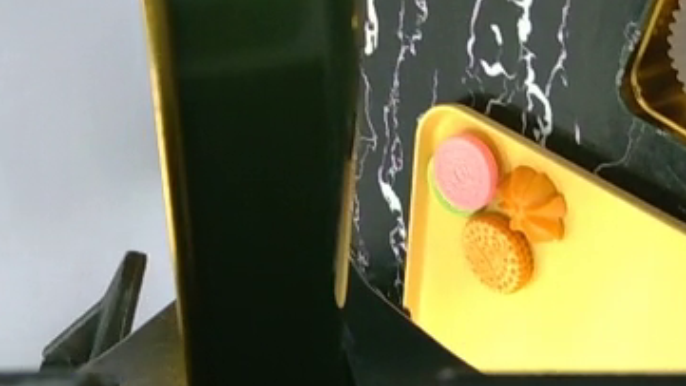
Query: If a hand at the photo's centre reaches for the orange cookie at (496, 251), does it go left or right?
(A) left
(B) right
Result: B
Query: In a right-to-left scan of the image, is the orange cookie met after or before the midpoint?
(A) before
(B) after
Result: A
